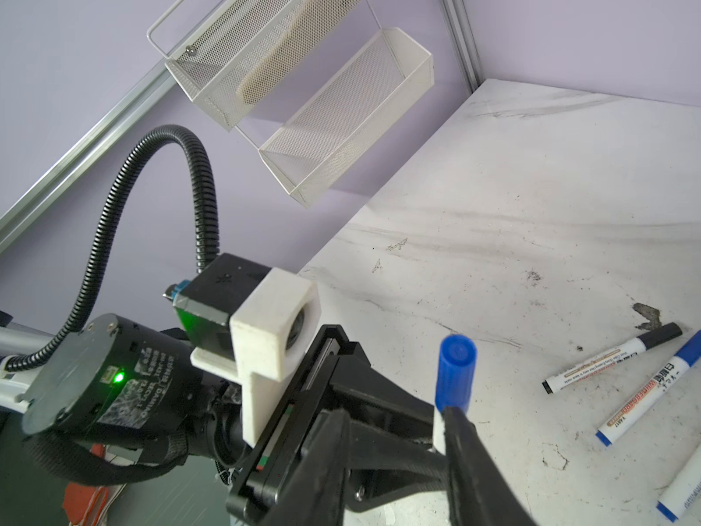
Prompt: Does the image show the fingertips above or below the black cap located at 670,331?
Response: below

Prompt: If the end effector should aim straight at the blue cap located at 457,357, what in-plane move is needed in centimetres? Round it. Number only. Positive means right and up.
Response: 2, 1

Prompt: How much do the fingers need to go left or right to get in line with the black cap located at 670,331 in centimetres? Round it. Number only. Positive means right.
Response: 28

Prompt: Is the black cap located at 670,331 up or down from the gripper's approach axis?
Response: down

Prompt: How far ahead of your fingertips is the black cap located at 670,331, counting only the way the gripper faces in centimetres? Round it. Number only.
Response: 16

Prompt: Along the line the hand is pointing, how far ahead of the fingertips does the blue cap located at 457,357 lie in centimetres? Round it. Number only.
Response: 1

